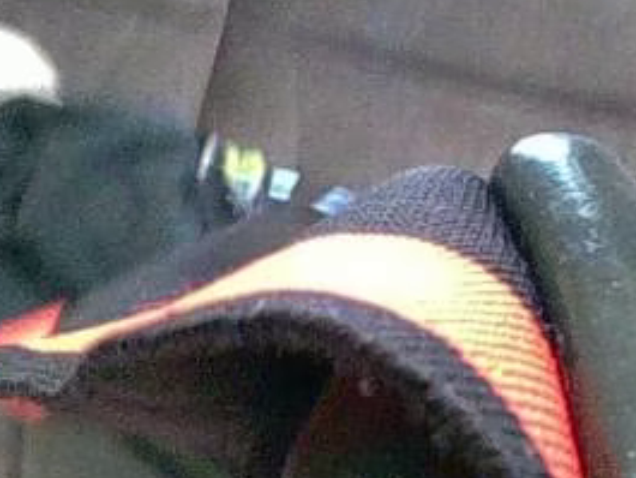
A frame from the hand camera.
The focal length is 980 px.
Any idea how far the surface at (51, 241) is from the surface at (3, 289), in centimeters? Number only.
3.3
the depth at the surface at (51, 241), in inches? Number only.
18.8
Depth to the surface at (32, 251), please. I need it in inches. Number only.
18.8
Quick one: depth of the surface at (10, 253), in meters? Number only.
0.485
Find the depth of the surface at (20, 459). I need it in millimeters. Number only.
587
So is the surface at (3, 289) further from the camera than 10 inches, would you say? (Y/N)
Y.
